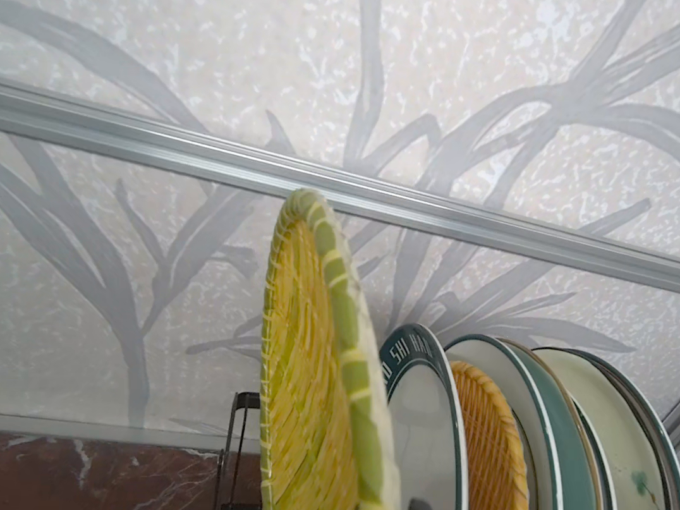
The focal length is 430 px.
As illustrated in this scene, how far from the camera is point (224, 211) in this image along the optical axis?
465mm

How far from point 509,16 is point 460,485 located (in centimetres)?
36.1

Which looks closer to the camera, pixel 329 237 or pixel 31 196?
pixel 329 237

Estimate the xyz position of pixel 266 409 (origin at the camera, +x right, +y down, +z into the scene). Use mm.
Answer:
(-36, 73, 216)

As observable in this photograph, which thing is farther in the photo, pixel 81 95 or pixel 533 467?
pixel 81 95

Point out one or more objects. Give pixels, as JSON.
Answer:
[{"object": "white plate", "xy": [426, 418]}]

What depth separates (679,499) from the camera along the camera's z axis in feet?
0.68

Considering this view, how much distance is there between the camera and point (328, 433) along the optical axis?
0.15 m

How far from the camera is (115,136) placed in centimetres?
38.8

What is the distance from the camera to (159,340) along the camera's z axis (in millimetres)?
549

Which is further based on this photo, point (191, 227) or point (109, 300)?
point (109, 300)

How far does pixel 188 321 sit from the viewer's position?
537mm

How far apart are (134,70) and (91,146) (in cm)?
7.1

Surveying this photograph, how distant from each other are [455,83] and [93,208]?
1.233ft

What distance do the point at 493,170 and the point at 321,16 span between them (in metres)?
0.22

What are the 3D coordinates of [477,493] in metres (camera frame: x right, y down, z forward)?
(0.084, 0.135, 0.244)

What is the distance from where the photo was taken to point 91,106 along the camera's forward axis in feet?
1.28

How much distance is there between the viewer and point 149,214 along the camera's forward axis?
1.529 ft
